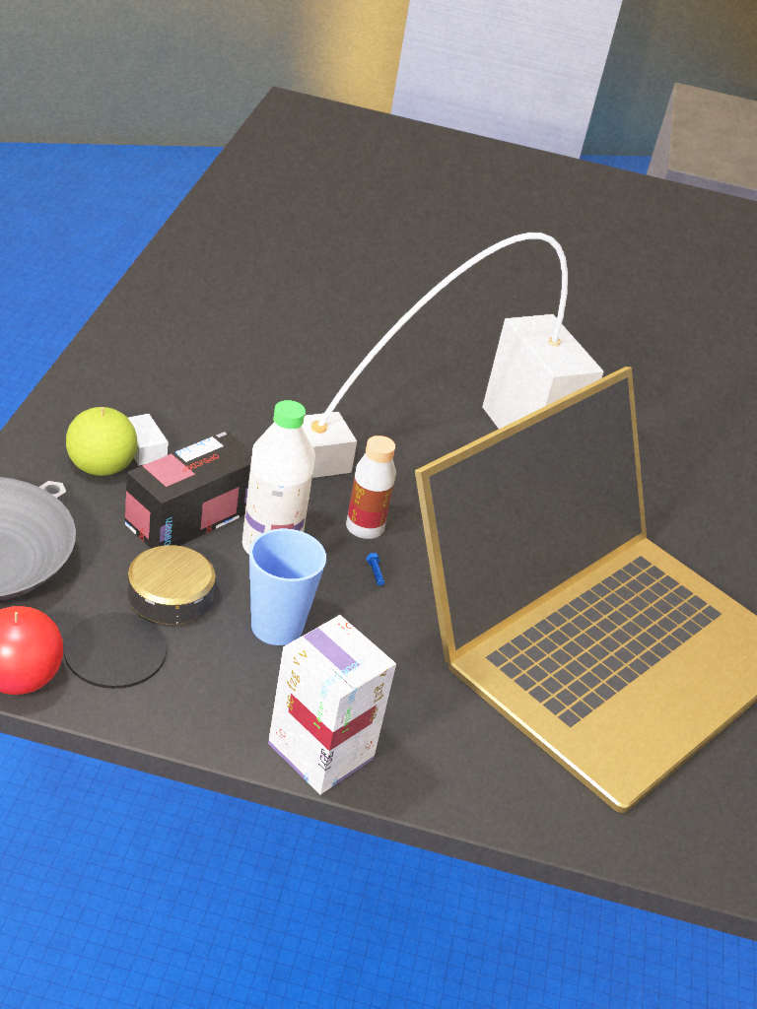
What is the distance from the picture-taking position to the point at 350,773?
1.13m

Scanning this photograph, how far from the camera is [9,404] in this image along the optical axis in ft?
9.28

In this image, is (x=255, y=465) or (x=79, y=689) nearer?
(x=79, y=689)

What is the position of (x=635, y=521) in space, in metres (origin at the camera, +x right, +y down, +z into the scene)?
(0.289, 0.019, 1.423)

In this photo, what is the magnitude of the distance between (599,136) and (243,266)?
9.531 feet

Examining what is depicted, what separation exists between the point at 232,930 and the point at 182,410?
0.87 meters

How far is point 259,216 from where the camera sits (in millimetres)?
1915

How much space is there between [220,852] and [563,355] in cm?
102.6

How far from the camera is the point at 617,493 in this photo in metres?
1.39

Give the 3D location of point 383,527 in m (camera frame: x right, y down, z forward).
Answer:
(0.006, 0.025, 1.392)

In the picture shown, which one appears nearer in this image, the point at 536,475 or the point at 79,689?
the point at 79,689

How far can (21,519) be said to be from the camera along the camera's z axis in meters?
1.30

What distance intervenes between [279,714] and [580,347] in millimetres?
630

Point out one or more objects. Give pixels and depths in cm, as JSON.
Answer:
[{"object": "box", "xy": [330, 703], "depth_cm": 104.5}, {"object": "block", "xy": [148, 439], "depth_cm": 141.5}]

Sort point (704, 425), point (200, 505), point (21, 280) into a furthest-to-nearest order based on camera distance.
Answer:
1. point (21, 280)
2. point (704, 425)
3. point (200, 505)

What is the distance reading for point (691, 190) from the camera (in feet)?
7.34

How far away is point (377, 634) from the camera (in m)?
1.28

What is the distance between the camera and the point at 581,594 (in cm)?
135.2
